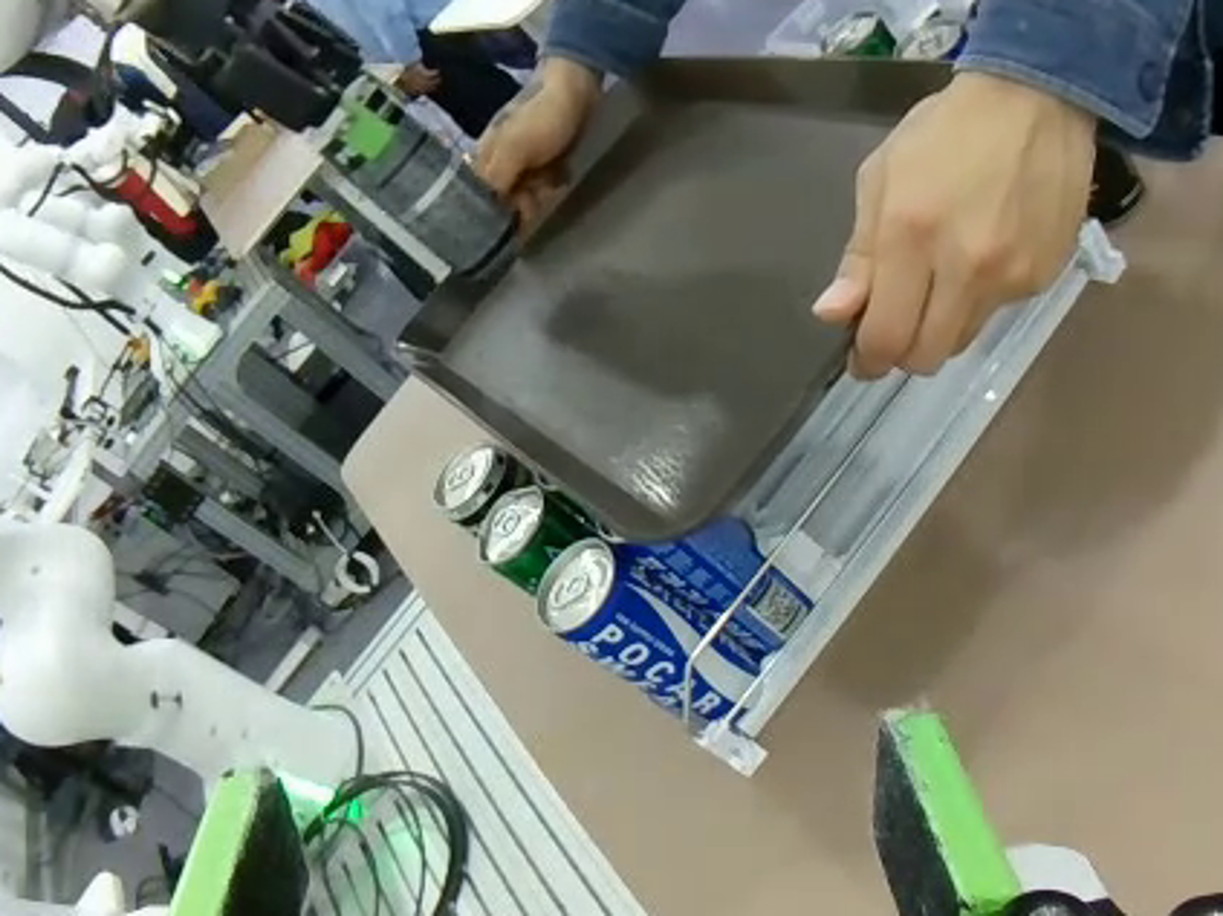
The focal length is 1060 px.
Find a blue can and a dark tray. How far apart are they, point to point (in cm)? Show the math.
Blue can: pixel (758, 628), depth ≈ 55.9 cm
Dark tray: pixel (649, 353), depth ≈ 57.8 cm
Gap across the image ≈ 16.0 cm
Depth gap = 57.8 − 55.9 = 1.9 cm
Distance = √(gap across the image² + depth gap²) = √(16.0² + 1.9²) = 16.1 cm
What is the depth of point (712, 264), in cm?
58.7
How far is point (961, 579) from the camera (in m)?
0.550
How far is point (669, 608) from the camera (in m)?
0.528
